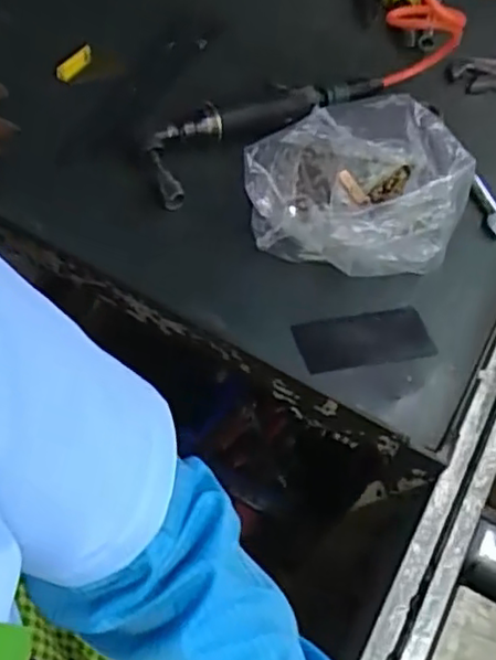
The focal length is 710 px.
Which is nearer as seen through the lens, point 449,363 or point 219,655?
point 219,655

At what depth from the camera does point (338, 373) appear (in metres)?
0.602

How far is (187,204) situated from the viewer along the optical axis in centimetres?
71.4

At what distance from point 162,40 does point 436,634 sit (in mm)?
722

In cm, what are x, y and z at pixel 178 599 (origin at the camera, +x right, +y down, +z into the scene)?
(-3.6, 14.0, 36.1)

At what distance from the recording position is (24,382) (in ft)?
0.859

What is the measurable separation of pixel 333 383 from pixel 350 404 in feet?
0.073

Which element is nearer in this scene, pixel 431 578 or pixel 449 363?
pixel 431 578

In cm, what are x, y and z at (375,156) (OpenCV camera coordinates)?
(12.1, -16.7, 70.4)

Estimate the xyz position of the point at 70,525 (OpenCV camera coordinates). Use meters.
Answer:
(-0.078, 0.086, 0.302)

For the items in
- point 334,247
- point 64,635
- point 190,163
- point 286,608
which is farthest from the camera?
point 190,163

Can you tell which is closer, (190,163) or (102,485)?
(102,485)

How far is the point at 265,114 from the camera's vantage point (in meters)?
0.751

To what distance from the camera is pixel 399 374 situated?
617mm

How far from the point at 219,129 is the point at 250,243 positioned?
0.453 feet

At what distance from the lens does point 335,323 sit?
0.635 meters

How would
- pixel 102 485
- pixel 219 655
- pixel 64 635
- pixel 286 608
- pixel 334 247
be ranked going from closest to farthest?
pixel 102 485 → pixel 219 655 → pixel 286 608 → pixel 64 635 → pixel 334 247

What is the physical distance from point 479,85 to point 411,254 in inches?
13.62

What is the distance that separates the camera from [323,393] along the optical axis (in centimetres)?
58.5

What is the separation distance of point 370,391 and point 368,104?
0.921ft

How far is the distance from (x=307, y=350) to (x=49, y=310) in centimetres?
35.1

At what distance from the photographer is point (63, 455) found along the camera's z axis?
0.960 feet

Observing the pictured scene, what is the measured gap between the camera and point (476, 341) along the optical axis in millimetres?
654
